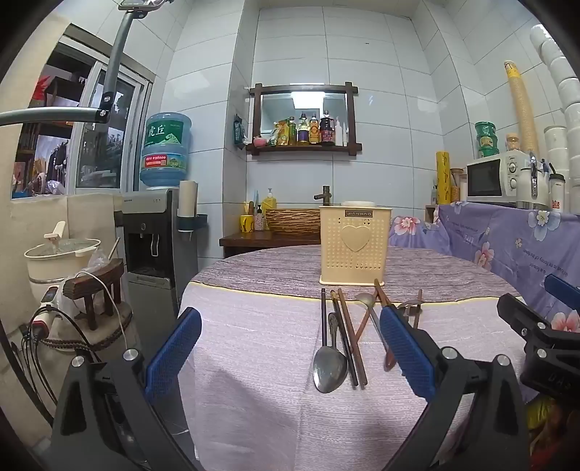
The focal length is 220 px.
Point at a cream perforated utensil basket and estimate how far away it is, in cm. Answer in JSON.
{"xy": [353, 234], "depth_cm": 40.6}
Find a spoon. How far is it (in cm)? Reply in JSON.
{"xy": [329, 365], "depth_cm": 17.7}
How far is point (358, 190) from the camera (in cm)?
141.8
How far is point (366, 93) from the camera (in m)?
1.289
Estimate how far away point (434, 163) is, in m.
1.312
